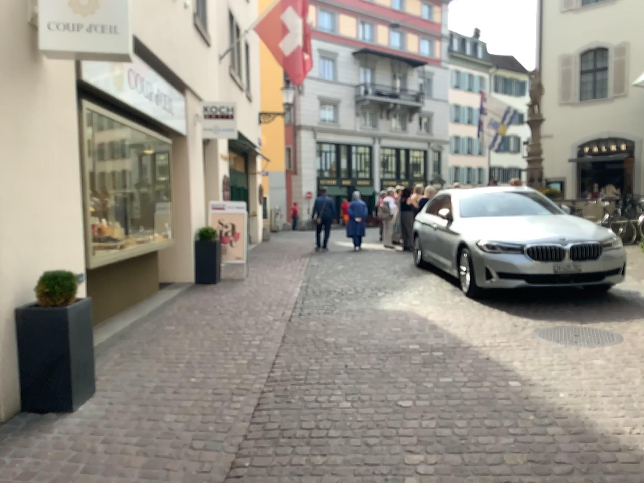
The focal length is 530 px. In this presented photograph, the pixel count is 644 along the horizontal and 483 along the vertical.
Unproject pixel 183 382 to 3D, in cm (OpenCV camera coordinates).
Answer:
(-101, 107, 403)

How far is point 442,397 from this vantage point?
11.5ft

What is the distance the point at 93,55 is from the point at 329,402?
3080 millimetres

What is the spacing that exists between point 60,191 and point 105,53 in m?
1.11

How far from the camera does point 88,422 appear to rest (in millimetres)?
3303

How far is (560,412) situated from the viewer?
10.4ft

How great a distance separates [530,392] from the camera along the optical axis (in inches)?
138

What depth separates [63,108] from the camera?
4.13m

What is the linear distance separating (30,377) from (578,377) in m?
3.70

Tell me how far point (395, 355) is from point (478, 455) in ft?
5.84

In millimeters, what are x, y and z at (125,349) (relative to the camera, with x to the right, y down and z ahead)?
(-1745, 987, 4859)

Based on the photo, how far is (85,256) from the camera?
15.7ft

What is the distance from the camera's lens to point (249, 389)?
385cm

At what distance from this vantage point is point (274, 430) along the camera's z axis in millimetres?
3176

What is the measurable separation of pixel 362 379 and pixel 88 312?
6.66 ft

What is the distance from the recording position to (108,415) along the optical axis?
342 centimetres

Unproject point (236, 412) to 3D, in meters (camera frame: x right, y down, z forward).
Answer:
(-0.52, 1.11, 3.46)
